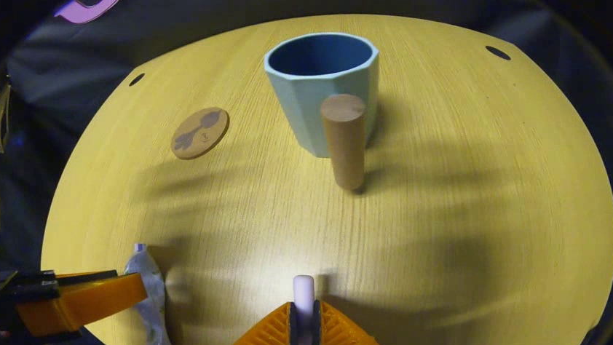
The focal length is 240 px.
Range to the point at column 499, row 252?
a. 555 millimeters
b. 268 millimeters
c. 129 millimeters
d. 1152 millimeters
c

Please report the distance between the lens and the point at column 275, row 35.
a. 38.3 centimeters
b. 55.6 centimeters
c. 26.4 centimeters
a

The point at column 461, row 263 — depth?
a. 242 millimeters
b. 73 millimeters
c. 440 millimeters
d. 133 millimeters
d

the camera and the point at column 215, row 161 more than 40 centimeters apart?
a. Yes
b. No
b

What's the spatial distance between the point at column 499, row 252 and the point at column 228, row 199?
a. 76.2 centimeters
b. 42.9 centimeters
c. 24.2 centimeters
c

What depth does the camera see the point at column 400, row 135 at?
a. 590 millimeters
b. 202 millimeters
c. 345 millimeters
b

